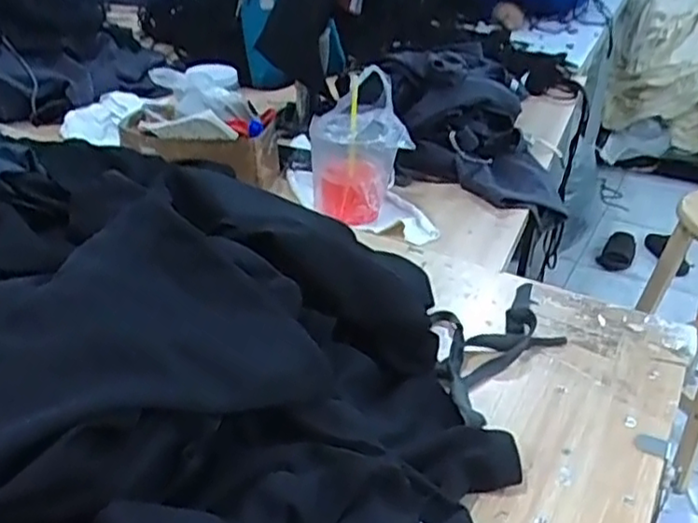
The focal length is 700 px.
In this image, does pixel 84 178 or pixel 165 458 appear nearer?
pixel 165 458

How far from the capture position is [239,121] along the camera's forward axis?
1011mm

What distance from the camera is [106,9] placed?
1881 millimetres

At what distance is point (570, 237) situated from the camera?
2.182 metres

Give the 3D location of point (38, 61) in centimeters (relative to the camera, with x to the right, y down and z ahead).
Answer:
(-57.0, -36.8, 128.3)

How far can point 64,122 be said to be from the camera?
1241 millimetres

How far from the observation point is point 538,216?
108.8 cm

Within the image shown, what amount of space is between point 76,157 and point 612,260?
1.889 metres

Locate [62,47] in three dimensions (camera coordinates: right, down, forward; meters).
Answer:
(-0.521, -0.389, 1.268)

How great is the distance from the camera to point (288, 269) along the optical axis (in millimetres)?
560

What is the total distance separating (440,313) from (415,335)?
0.377 feet

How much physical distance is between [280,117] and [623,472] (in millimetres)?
936

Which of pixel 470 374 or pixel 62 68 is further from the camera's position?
pixel 62 68

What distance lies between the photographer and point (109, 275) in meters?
0.421

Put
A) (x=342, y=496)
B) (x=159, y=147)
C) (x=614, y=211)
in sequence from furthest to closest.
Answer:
(x=614, y=211) → (x=159, y=147) → (x=342, y=496)

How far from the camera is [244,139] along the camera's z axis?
1.006 metres

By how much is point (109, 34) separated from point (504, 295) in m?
1.027

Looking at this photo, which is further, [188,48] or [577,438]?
[188,48]

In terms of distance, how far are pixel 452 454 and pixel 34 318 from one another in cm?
32.6

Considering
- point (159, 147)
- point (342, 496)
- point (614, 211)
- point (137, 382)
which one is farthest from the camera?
point (614, 211)

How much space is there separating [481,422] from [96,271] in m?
0.352

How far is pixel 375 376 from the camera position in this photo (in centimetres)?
61.3

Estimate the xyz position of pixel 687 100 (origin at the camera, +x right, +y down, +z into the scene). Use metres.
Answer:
(1.086, -0.517, 2.240)
